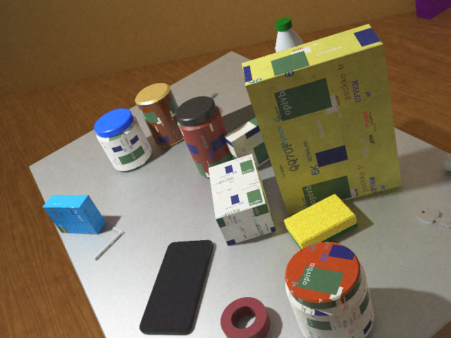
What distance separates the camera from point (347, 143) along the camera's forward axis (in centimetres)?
68.1

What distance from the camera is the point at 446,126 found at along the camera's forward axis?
2.016m

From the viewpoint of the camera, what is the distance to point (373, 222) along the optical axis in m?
0.697

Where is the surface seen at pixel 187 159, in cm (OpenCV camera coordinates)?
(-7.4, -1.8, 95.8)

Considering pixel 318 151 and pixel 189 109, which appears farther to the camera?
pixel 189 109

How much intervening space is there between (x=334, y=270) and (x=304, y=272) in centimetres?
3.3

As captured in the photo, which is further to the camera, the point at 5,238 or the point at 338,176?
the point at 5,238

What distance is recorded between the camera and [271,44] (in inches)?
121.23

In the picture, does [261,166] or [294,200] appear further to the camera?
[261,166]

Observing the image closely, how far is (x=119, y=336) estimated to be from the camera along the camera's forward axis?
683 millimetres

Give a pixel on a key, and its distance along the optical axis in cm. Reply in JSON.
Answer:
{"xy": [431, 217], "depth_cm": 66.9}

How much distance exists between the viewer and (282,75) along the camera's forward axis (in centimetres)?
61.4

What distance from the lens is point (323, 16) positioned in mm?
2959

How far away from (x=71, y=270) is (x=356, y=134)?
5.480 ft

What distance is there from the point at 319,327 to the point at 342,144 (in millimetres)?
256

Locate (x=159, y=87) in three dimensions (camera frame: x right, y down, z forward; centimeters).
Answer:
(-12.9, -16.0, 97.8)

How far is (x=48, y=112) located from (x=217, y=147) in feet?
9.095

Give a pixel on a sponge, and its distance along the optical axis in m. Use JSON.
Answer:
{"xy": [320, 222], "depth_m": 0.695}

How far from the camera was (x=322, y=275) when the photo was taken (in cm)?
54.0
